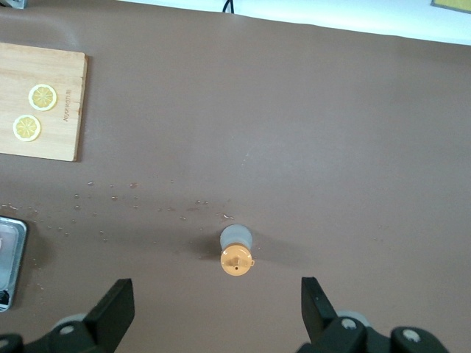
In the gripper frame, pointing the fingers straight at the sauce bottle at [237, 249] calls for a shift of 0.01 m to the right and 0.10 m down.
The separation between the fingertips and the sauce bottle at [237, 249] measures 0.32 m.
